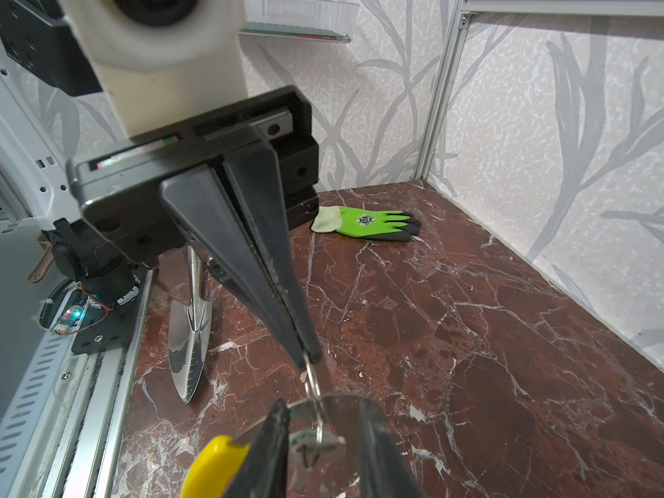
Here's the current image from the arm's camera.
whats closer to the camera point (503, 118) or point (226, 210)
point (226, 210)

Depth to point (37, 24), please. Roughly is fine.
14 cm

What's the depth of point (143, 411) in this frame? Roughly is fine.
32 cm

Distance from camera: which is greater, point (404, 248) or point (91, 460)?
point (404, 248)

